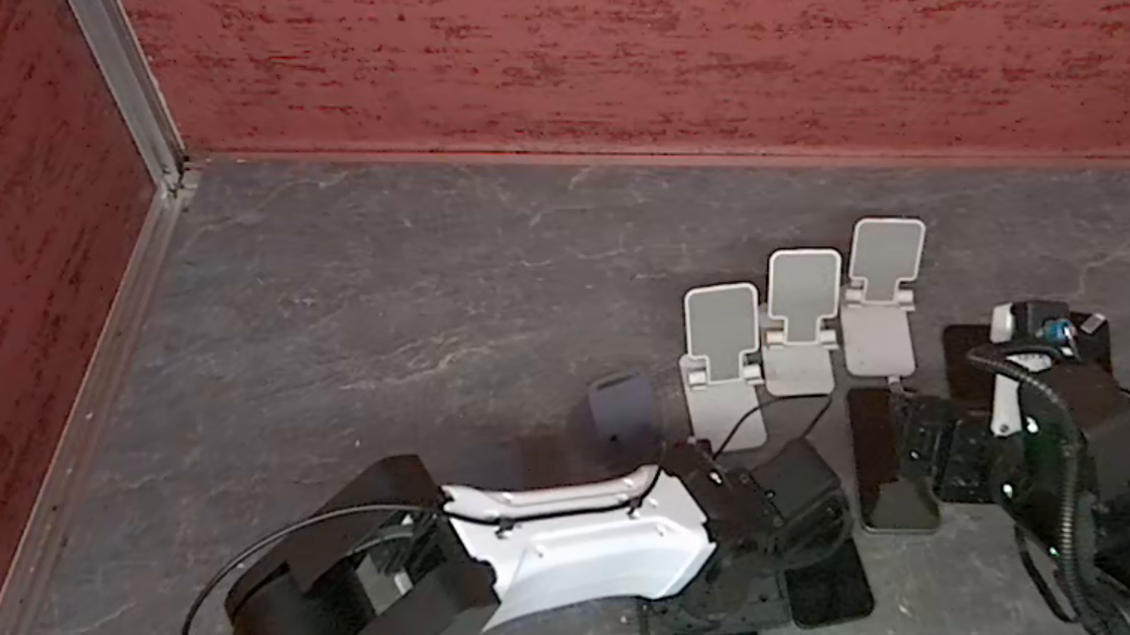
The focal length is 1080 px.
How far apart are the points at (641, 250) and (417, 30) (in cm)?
32.7
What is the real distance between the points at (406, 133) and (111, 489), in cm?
48.6
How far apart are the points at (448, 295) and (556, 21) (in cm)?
30.2
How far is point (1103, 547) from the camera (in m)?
0.613
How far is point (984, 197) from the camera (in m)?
1.213
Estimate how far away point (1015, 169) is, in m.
1.234
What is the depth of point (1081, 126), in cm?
123.0
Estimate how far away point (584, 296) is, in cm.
111.9
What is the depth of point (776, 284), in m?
1.012
